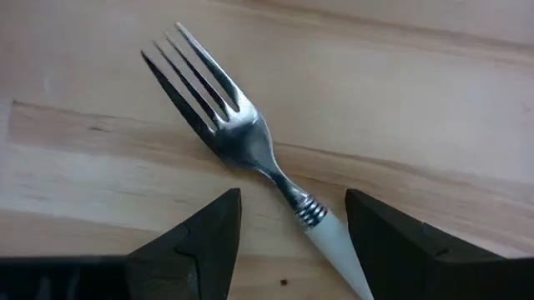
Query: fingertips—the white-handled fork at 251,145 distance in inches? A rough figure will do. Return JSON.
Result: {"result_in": 1}
